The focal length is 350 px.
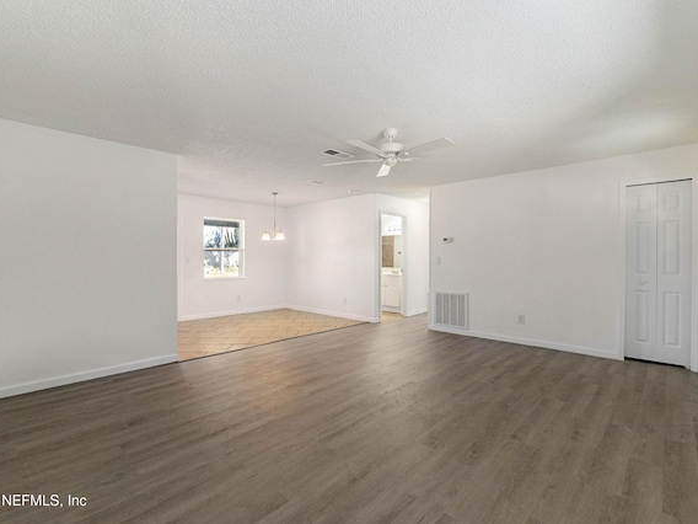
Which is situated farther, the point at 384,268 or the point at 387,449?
the point at 384,268

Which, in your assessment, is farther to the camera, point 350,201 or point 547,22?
point 350,201

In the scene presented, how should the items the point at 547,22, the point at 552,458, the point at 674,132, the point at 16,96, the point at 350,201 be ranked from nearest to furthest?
the point at 547,22 → the point at 552,458 → the point at 16,96 → the point at 674,132 → the point at 350,201

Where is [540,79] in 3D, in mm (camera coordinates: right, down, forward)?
(1347, -1287, 2483)

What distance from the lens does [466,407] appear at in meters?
3.01

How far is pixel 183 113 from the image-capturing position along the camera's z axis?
3.09 metres

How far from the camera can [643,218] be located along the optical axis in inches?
170

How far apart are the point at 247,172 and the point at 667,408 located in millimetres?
5396

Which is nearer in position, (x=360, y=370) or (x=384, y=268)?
(x=360, y=370)

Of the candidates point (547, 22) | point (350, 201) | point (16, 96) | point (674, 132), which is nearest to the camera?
point (547, 22)

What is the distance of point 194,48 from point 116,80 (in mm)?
850

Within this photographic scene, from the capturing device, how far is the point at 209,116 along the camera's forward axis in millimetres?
3136

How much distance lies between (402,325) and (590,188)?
3664 mm

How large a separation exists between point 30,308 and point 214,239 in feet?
14.7

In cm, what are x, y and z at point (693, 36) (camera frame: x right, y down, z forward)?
(198, -130, 203)

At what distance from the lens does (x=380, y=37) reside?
2002mm

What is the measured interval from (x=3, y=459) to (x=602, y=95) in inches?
193

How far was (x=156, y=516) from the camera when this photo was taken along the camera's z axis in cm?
174

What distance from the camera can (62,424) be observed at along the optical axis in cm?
270

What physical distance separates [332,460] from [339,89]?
8.45ft

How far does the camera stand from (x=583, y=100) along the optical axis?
279cm

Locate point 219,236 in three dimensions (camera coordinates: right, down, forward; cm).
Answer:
(-289, -56, 779)

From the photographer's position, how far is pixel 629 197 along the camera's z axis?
14.4 feet
